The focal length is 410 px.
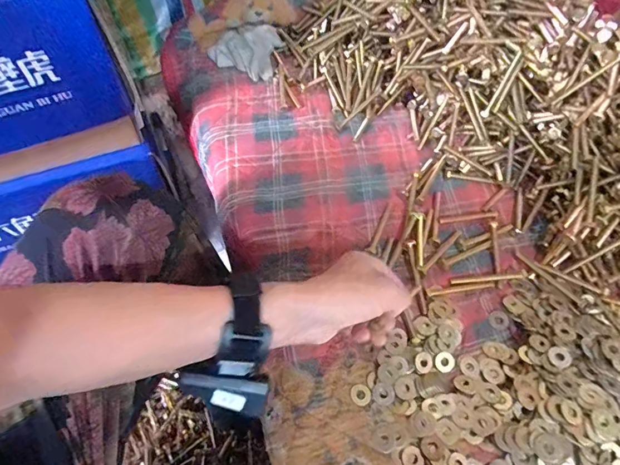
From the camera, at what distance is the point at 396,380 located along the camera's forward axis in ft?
1.26

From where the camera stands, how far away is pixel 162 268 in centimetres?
36.1

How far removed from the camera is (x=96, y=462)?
0.34 metres

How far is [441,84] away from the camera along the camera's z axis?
22.22 inches

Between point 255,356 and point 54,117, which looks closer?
point 255,356

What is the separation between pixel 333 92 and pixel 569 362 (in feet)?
1.47

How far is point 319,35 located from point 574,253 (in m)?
0.46

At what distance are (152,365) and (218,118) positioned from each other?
37.9 cm

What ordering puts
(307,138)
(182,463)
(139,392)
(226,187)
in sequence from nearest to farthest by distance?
(139,392) → (226,187) → (307,138) → (182,463)

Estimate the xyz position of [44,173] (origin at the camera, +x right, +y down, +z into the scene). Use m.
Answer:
(-0.363, -0.081, 0.556)

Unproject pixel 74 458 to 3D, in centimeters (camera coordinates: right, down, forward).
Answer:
(-19.3, 18.5, 33.3)

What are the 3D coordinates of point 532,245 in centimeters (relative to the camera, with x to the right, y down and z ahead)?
(27.2, 1.5, 49.7)

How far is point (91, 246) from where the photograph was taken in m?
0.32

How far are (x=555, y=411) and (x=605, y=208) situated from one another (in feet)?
0.78

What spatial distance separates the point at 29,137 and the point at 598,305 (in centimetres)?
67.8

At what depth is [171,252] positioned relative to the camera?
0.37m

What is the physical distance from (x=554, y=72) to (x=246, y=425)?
2.181 feet

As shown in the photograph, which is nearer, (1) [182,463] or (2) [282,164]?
(2) [282,164]

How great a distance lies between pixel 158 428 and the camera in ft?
2.34

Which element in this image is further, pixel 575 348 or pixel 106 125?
pixel 106 125

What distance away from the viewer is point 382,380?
385mm

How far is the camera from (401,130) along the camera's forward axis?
586mm

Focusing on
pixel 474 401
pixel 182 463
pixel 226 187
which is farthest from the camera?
pixel 182 463
